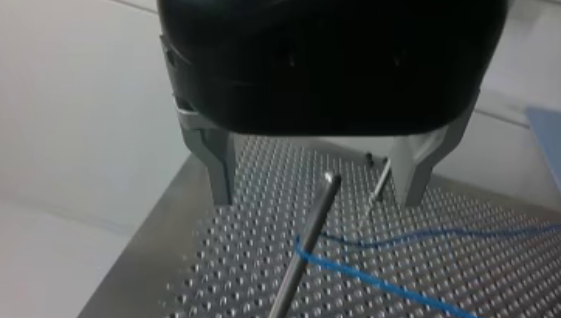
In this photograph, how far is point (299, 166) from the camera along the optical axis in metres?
0.66

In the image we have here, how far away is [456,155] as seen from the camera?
125.1cm

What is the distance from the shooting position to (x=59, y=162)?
1.37 m

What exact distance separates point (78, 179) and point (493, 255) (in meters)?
1.18

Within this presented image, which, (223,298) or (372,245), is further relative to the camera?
(372,245)

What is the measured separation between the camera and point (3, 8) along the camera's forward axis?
3.957 ft

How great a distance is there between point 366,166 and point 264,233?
0.962 ft

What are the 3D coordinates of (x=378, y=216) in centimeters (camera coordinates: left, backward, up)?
(-12.4, -59.1, -7.2)

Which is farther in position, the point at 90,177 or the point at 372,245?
the point at 90,177

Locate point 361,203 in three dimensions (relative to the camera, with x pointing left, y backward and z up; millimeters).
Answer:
(-106, -609, -58)

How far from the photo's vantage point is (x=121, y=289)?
36.0 centimetres

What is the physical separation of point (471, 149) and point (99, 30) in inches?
39.65

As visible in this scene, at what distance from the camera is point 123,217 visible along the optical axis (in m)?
1.43

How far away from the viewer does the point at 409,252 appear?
53.4cm

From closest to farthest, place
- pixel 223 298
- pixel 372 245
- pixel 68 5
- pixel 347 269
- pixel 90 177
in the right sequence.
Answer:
pixel 223 298 < pixel 347 269 < pixel 372 245 < pixel 68 5 < pixel 90 177

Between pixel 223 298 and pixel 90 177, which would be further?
pixel 90 177

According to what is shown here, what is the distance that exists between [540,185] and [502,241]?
0.75 meters

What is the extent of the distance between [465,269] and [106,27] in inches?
40.88

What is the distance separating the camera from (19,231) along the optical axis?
4.367ft

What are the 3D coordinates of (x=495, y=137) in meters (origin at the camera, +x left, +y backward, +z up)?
(-0.553, -1.219, 0.056)

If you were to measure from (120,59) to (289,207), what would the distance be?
2.841 ft

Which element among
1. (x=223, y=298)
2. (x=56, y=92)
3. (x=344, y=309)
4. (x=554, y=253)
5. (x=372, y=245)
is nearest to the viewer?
(x=223, y=298)

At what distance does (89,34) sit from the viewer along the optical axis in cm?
121.3
